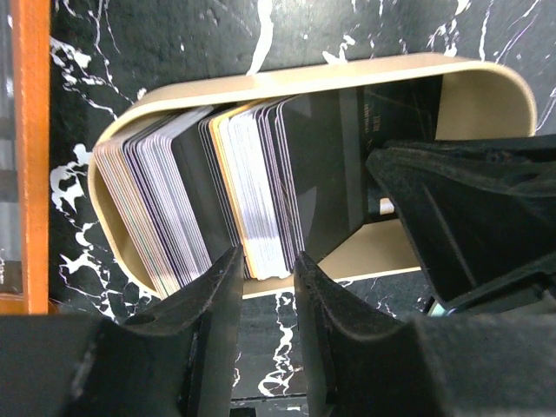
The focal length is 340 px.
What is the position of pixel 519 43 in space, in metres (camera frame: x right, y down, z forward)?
(0.123, -0.083, 0.167)

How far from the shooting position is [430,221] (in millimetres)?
145

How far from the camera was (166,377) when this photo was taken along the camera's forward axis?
0.055 m

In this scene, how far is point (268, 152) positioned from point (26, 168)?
100 millimetres

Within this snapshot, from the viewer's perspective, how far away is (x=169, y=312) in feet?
0.254

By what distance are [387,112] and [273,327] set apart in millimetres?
170

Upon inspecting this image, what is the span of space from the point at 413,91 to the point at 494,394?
0.164 metres

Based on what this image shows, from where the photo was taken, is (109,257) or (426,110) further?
(109,257)

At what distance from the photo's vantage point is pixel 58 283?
0.209 meters

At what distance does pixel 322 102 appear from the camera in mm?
147

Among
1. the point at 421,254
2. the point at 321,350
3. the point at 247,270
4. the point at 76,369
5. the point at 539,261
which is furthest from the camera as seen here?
the point at 247,270

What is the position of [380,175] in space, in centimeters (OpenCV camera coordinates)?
(5.3, -1.7, 16.6)

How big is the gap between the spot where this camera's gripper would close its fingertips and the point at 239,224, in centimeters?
1.9

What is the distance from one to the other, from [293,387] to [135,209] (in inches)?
9.49

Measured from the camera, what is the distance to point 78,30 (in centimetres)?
14.2

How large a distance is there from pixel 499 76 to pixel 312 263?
0.105 meters

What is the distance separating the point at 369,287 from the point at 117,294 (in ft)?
0.563

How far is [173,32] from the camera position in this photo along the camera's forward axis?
14.7cm

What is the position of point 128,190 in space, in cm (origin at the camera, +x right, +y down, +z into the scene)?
(-5.2, -0.7, 12.4)

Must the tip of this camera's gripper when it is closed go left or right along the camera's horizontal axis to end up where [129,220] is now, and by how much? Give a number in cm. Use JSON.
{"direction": "left", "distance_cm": 5.3}

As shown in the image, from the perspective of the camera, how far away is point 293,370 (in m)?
0.284

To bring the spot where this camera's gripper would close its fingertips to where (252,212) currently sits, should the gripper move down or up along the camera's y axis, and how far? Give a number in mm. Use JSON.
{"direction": "up", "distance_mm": 18}

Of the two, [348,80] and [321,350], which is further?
[348,80]

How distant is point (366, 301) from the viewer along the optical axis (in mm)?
251

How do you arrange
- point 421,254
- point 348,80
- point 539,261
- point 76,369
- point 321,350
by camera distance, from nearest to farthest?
point 76,369 → point 321,350 → point 539,261 → point 348,80 → point 421,254

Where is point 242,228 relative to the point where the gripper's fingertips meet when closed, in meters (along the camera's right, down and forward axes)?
(-0.011, -0.011, 0.008)

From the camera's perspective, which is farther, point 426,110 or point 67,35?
point 426,110
